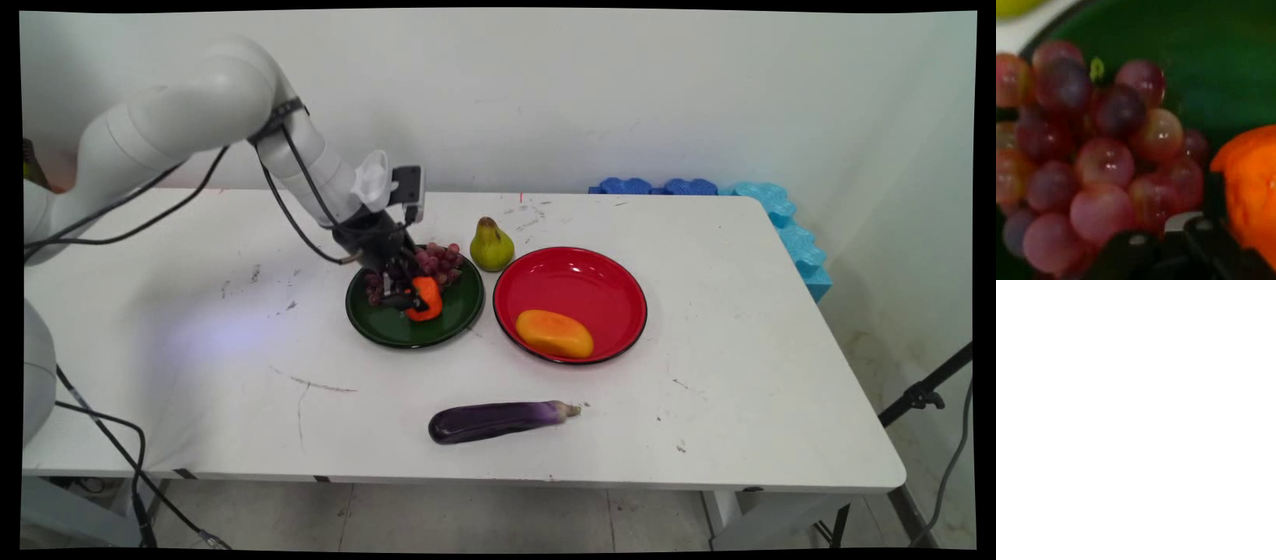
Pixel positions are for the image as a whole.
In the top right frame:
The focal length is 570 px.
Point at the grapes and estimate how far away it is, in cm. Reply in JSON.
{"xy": [1081, 152], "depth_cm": 20.0}
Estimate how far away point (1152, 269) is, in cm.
13.4
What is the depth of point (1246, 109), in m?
0.243
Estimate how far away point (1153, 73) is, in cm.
22.0
